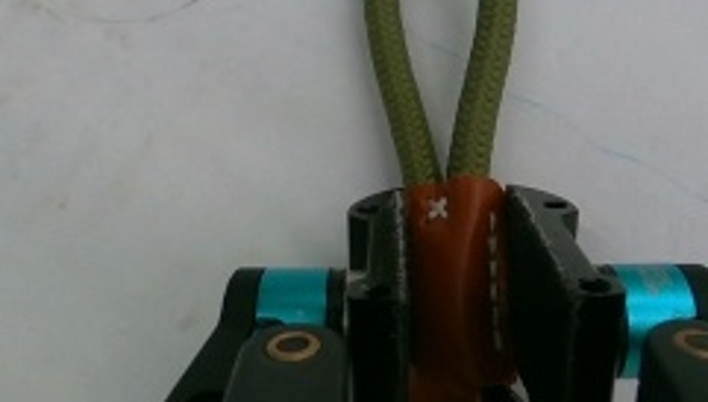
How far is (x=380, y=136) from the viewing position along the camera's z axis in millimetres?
124

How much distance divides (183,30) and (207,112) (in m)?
0.02

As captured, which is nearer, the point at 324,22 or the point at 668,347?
the point at 668,347

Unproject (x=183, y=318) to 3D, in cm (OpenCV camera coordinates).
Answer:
(-3.0, 2.1, 11.6)

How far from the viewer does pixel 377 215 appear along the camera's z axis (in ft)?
0.30

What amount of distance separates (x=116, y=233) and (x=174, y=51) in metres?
0.04

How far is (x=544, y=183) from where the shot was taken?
118mm

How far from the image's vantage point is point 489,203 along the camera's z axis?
9.2cm

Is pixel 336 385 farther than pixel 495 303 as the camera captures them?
No

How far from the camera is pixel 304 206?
121 mm

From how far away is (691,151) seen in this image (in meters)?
0.12

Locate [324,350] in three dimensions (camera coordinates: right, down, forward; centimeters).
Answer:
(-0.3, 1.6, 6.9)

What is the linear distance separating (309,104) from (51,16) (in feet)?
0.20

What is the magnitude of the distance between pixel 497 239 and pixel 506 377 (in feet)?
0.06

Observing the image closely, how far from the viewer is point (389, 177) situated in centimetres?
12.0

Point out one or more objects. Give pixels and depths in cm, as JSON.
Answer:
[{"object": "keychain strap", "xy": [450, 309], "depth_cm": 8.9}]

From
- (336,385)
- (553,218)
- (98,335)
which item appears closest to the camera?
(336,385)

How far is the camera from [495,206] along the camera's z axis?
0.09 metres
